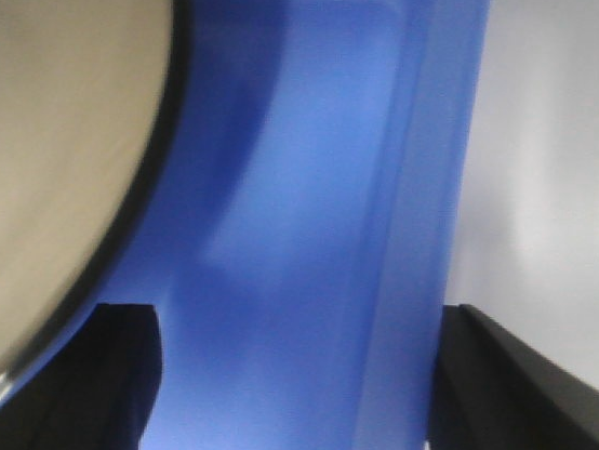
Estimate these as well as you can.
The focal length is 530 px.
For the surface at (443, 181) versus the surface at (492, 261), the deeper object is the surface at (492, 261).
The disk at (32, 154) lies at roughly 14.0 cm from the camera.
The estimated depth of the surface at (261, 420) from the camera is 15.6 cm.
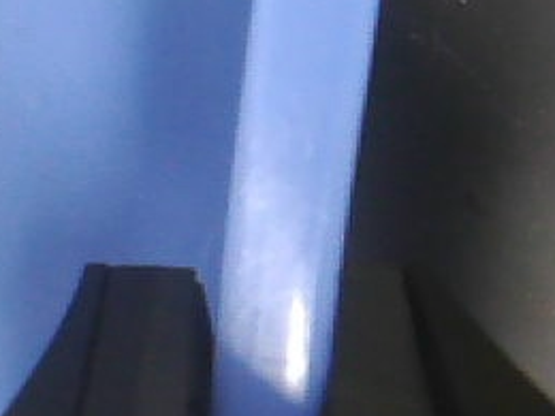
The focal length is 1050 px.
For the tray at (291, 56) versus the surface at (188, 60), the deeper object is the surface at (188, 60).
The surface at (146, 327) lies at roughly 9.6 cm from the camera.
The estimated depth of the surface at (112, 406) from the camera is 8.7 cm.
